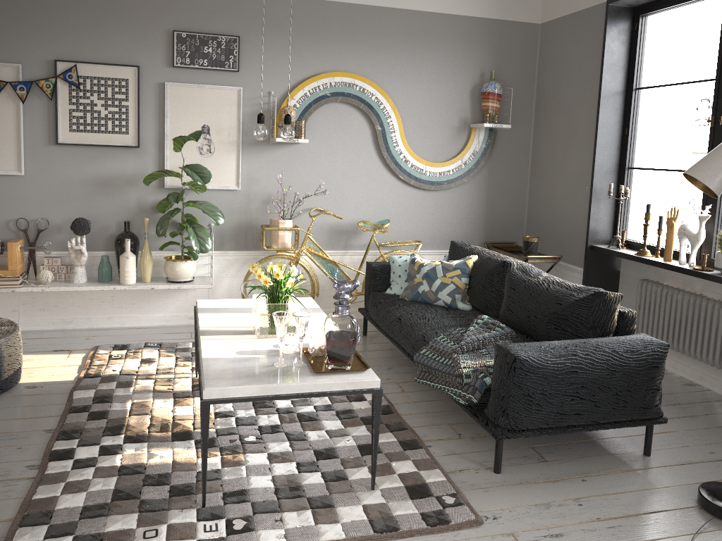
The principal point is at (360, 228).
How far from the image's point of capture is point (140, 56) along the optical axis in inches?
184

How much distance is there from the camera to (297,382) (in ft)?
8.16

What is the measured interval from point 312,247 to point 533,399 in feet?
8.54

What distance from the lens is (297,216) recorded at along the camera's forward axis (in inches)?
203

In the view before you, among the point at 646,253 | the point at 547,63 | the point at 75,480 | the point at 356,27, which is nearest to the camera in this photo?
the point at 75,480

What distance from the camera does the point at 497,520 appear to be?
8.13 feet

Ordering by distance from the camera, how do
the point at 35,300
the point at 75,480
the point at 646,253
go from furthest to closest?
the point at 35,300 → the point at 646,253 → the point at 75,480

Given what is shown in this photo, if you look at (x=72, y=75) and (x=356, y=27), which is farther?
(x=356, y=27)

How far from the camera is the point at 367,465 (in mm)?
2844

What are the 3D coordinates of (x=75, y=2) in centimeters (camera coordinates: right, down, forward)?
(-206, -163, 451)

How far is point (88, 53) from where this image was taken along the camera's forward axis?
4.57m

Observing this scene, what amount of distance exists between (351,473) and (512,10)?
167 inches

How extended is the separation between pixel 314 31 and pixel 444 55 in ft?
3.71

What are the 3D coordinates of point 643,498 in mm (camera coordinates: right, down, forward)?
(1218, 1168, 2691)

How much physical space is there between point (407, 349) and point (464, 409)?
74 cm

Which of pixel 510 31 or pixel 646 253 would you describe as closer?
pixel 646 253

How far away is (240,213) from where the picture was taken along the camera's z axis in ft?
16.5

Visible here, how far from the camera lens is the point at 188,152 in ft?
15.8

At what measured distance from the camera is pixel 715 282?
159 inches

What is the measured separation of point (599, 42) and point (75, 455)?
14.4 ft

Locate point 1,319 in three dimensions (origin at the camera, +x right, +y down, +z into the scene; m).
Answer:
(-2.16, 0.55, 3.74)

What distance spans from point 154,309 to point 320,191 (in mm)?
1624

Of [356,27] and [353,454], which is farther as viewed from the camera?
[356,27]
